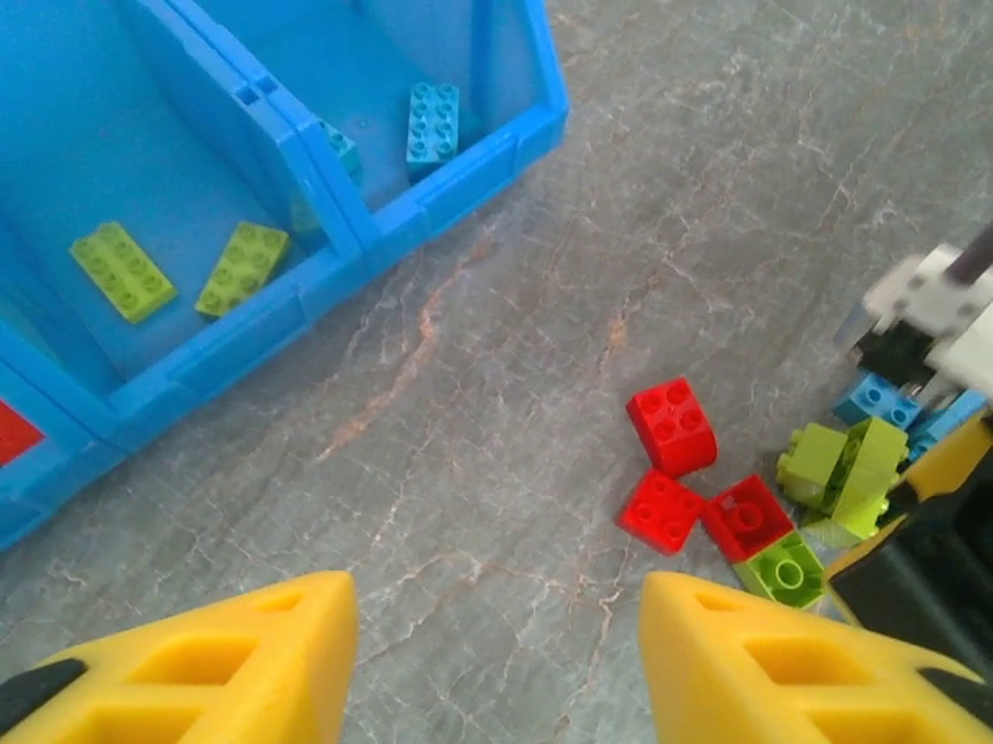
**Should the gripper head left in the camera's view if it wants to get sideways closer to the glossy red lego near 674,430?**
no

**If the gripper was sweeping leftward in the camera view to line up with the lime brick near 112,259 and stopped now, which describes its error, overshot or stopped short?**
stopped short

**Going to the glossy red lego near 674,430 after the lime brick near 112,259, would the gripper head right or left?**
right

